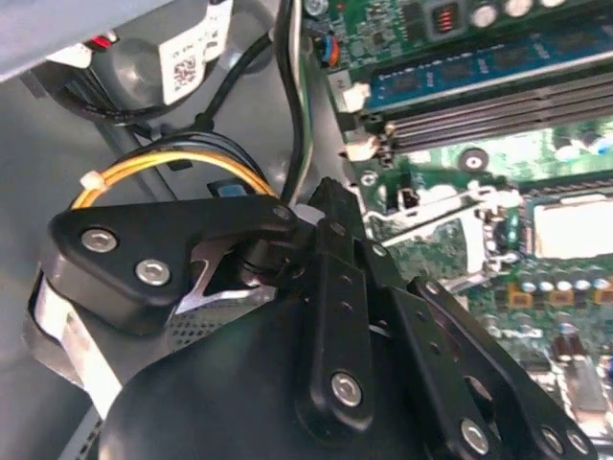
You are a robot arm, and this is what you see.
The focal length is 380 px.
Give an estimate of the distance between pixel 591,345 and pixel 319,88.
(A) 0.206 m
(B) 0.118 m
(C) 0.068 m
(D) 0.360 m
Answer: (A)
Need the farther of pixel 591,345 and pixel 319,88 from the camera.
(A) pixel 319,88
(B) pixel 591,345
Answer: (B)
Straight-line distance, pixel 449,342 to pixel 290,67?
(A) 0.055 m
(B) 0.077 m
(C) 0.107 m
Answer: (C)
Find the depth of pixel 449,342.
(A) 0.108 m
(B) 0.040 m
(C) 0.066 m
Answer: (A)
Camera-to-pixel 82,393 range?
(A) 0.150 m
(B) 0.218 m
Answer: (A)
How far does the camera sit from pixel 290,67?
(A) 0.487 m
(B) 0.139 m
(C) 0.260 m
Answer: (B)
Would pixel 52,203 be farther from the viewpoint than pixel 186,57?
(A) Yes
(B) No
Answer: (A)
